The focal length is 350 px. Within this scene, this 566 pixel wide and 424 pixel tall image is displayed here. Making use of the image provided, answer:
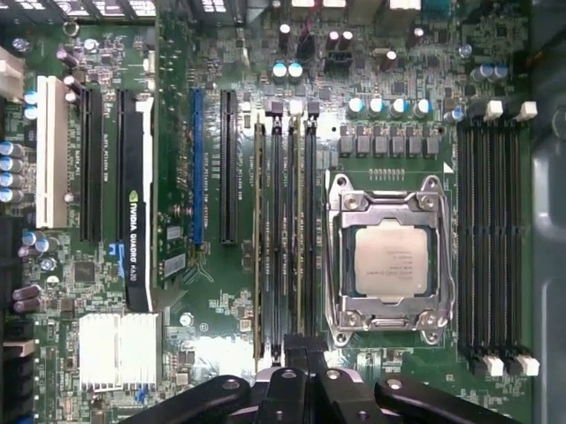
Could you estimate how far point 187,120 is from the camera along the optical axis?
0.184 m

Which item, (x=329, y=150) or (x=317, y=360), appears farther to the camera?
(x=329, y=150)

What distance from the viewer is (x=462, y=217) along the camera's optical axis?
212 mm

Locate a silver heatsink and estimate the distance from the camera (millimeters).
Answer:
(118, 349), 199 millimeters

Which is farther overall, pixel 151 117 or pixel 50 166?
pixel 50 166

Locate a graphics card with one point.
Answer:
(135, 203)

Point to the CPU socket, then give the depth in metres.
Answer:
[386,256], 0.206 metres

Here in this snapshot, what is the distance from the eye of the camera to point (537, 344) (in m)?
0.208

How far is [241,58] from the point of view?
21.3 cm

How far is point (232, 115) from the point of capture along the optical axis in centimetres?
20.8

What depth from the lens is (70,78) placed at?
198mm

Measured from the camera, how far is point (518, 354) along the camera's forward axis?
0.202 meters

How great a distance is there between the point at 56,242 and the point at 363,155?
0.627ft

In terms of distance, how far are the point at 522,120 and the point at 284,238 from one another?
0.156 metres

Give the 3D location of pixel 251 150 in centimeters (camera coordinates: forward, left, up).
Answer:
(21.2, 1.8, 4.0)

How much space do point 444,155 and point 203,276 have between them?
0.164 meters

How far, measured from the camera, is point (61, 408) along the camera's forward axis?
0.207 m

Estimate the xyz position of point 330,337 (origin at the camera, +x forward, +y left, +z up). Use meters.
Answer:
(0.210, -0.029, -0.073)

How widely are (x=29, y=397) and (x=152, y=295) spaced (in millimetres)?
136

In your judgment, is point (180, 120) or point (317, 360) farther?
point (180, 120)
